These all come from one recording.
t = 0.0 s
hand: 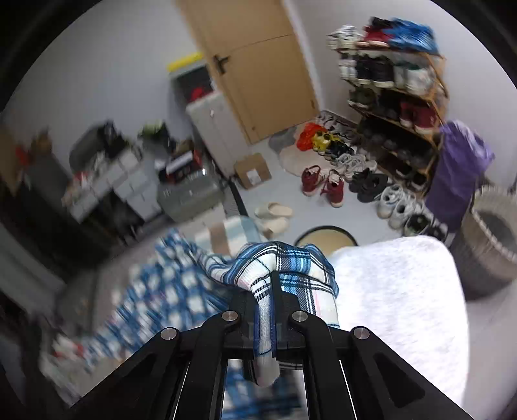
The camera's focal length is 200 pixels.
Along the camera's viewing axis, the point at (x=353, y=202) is 1.08 metres out.
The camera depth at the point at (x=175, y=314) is 0.53 metres.
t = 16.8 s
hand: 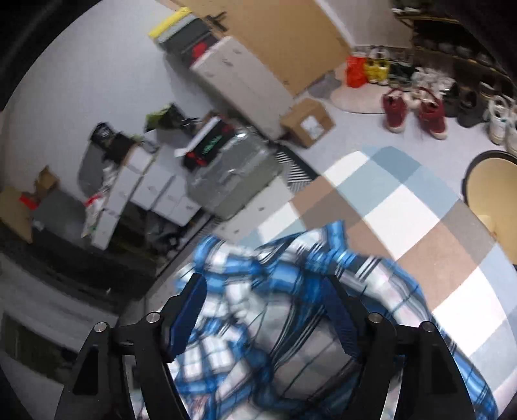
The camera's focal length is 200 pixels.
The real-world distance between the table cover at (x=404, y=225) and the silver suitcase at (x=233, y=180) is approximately 0.88 metres.
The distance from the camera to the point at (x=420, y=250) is 0.13 metres.
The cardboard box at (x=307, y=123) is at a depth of 0.88 metres.
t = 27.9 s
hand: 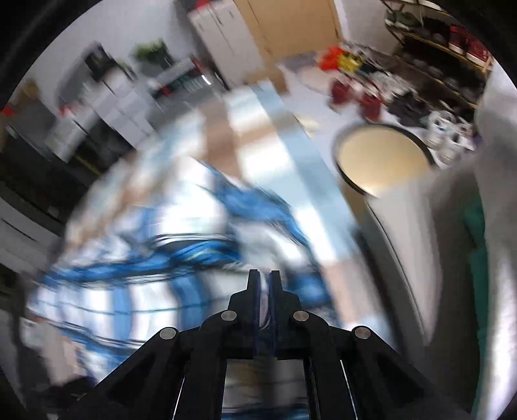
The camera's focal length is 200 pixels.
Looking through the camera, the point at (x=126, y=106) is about 0.91 metres away.
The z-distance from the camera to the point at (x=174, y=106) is 0.88 metres.
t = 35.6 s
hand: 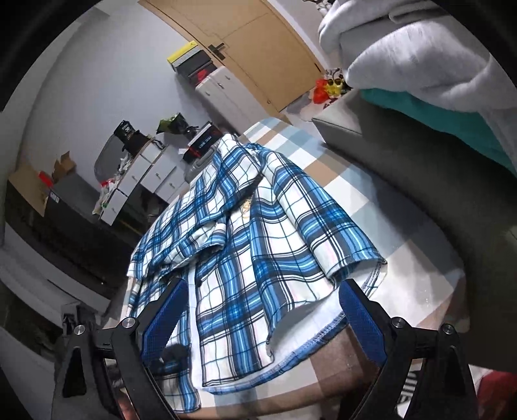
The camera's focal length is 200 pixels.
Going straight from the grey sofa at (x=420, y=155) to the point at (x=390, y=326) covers 0.13 metres.
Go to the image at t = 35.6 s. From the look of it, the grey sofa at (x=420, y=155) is 0.11 metres from the camera.
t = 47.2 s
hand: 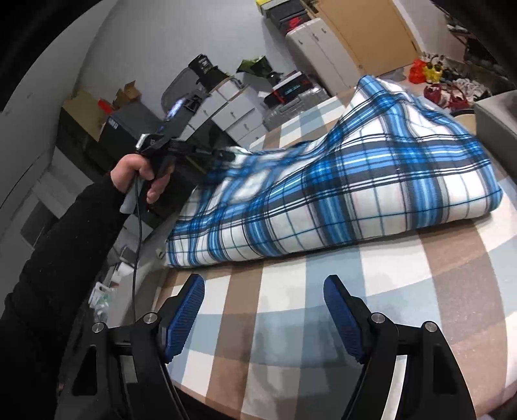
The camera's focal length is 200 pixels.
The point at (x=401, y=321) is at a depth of 0.10 metres.
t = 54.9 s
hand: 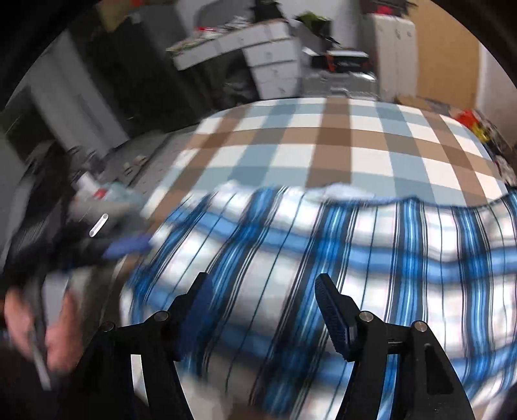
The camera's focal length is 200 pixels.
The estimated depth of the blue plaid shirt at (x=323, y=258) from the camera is 0.17 metres.
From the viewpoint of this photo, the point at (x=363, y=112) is 0.33 metres away.
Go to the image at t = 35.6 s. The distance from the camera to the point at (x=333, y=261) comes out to 0.16 metres.
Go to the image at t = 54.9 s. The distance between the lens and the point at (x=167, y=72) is 1.10 metres.
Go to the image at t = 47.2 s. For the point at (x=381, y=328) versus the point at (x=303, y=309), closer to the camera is the point at (x=381, y=328).
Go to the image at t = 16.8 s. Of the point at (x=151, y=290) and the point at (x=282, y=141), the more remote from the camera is the point at (x=151, y=290).
